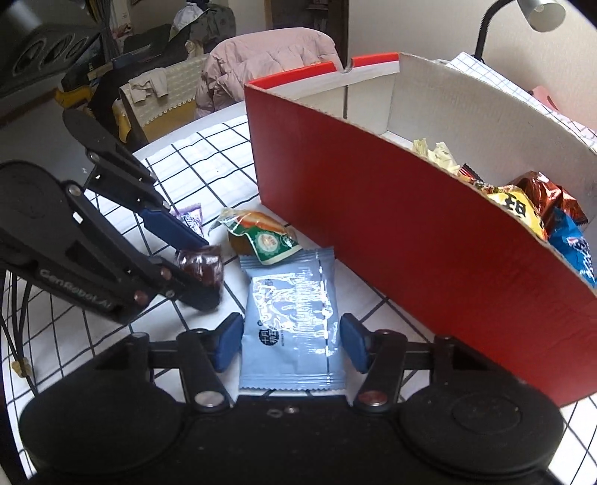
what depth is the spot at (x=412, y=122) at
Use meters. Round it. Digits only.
0.29
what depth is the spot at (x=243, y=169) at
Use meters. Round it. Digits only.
0.28
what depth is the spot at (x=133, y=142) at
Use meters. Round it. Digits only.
1.55
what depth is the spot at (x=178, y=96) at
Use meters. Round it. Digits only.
1.45
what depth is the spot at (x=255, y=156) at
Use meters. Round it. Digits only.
0.20
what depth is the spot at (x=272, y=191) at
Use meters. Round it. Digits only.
0.21
